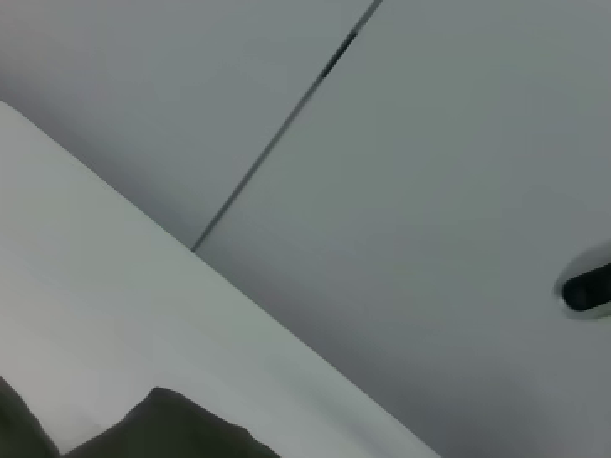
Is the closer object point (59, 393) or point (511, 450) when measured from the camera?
point (59, 393)

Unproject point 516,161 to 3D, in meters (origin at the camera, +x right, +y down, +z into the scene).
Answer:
(0.158, -0.051, 0.772)

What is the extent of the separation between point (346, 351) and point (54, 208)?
0.882ft

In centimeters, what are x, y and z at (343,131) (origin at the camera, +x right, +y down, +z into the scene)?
(2.9, -7.6, 79.4)

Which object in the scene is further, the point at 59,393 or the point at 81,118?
the point at 81,118

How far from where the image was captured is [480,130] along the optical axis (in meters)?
0.773

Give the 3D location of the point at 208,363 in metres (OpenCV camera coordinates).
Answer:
(-0.059, 0.082, 0.623)

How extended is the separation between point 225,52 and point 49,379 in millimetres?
383

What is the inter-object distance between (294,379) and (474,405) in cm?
18.0

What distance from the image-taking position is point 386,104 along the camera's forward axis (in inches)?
30.87

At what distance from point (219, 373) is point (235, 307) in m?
0.116

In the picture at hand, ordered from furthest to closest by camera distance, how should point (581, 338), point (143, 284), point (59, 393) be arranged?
point (581, 338) > point (143, 284) > point (59, 393)

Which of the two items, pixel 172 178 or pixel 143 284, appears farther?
pixel 172 178

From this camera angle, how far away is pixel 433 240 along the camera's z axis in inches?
31.19

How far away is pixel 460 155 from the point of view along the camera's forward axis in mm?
779

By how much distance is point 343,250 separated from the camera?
807mm

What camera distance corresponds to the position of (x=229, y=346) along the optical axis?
66.3 centimetres

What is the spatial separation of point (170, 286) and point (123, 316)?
9.1 cm

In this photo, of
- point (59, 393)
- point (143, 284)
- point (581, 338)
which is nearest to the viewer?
point (59, 393)

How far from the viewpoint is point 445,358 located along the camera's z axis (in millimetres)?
802

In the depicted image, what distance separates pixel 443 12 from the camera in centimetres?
76.6

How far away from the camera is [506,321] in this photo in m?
0.790

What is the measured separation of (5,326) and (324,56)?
1.231 ft
